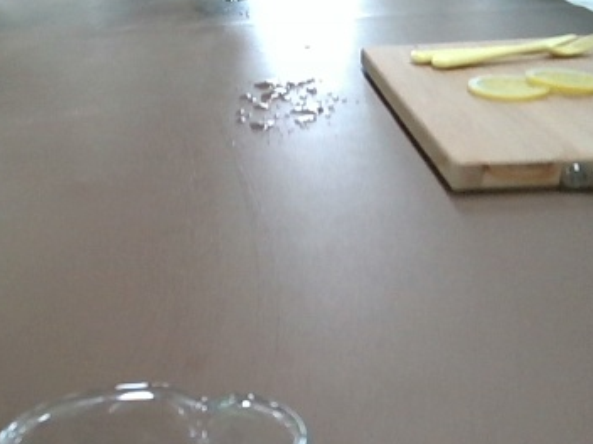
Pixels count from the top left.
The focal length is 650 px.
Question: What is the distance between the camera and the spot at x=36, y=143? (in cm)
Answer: I'd say 49.4 cm.

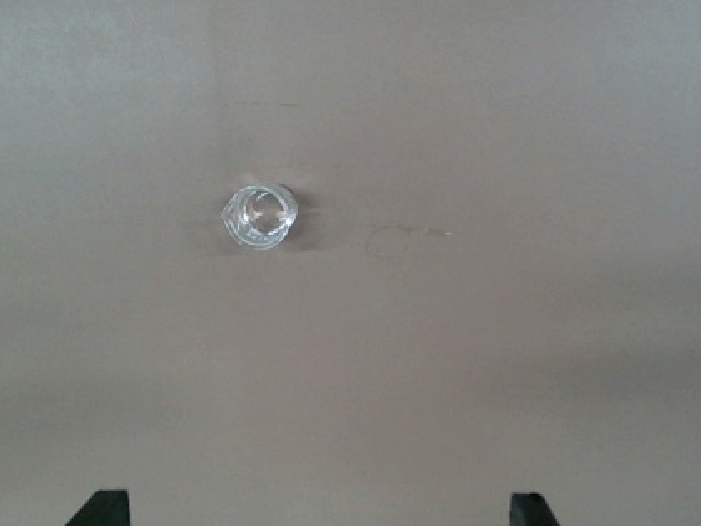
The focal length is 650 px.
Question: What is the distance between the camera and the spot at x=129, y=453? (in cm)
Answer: I'd say 59.8 cm.

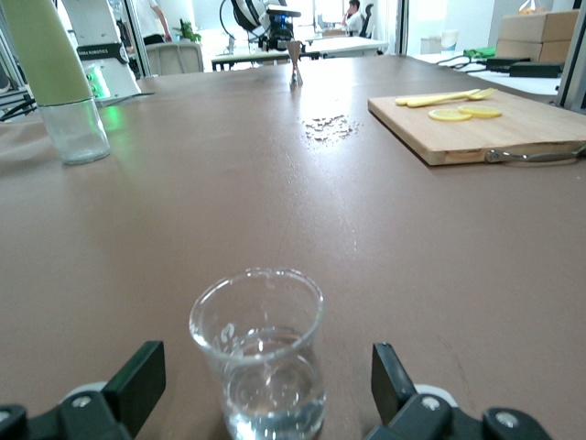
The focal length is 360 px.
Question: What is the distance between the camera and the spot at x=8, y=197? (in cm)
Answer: I'd say 41.0 cm.

